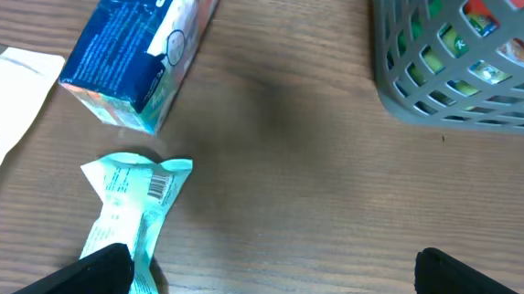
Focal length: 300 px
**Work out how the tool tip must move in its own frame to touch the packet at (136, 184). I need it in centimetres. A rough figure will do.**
10 centimetres left, 4 centimetres down and 11 centimetres forward

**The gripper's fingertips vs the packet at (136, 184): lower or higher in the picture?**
lower

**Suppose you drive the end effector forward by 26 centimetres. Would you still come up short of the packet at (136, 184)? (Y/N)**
N

